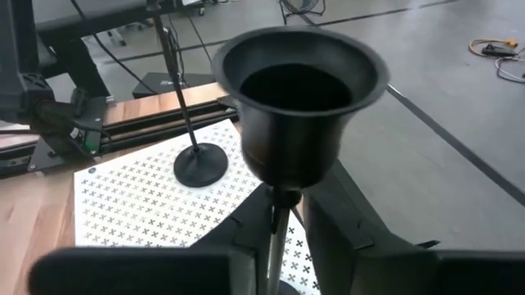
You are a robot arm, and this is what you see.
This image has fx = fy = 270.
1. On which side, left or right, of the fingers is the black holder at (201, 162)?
Left.
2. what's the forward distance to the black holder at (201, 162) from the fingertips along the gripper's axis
Roughly 205mm.
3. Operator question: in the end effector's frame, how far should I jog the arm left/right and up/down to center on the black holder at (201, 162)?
87mm to the left, 75mm down.
